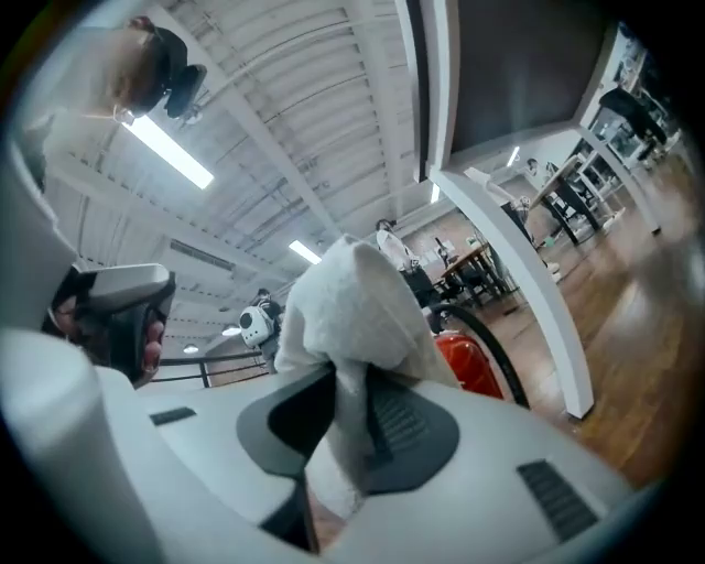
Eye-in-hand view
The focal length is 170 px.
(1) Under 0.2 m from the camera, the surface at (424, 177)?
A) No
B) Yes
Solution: A
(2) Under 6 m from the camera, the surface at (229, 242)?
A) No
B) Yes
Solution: B
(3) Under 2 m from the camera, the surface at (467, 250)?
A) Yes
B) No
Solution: B
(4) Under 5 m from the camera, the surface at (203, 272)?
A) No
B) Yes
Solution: B
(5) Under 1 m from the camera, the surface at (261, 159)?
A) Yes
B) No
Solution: B
